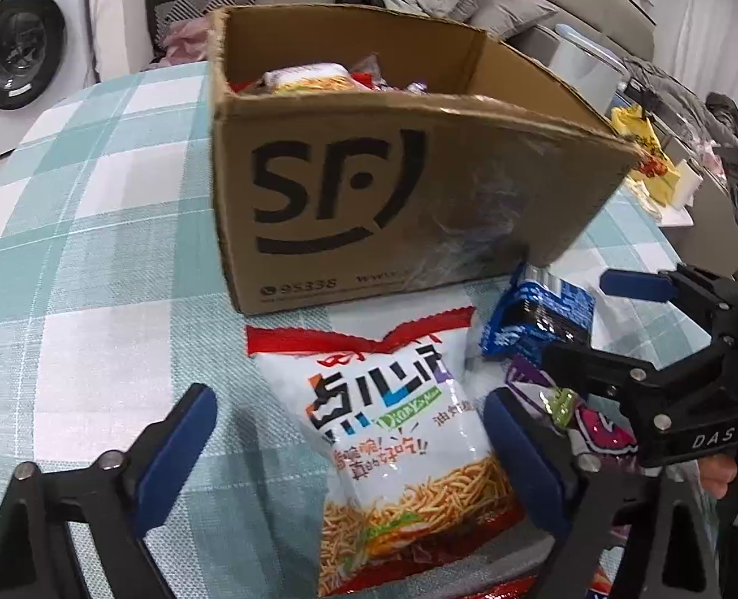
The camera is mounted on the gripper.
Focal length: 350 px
Farther one, point x=211, y=290 or point x=519, y=181?
=> point x=211, y=290
Depth reading at the open cardboard SF box near x=358, y=207, in centimetres? Number only.
=> 11.5
